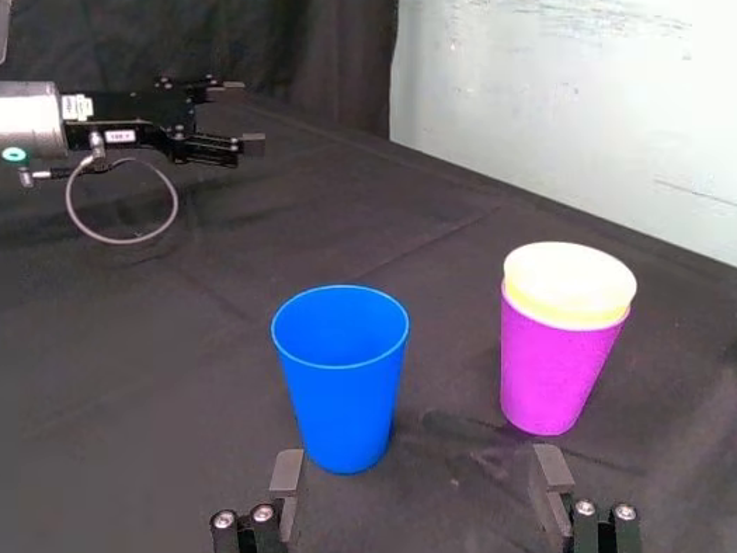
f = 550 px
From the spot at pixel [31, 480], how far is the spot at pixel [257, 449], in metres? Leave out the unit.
0.113
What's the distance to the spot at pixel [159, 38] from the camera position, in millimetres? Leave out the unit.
831
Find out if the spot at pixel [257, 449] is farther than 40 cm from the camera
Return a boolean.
False
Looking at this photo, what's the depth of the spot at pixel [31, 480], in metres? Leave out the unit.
0.280
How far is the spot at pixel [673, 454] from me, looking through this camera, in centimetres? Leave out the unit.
29.2
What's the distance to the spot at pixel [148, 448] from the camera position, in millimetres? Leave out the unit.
297
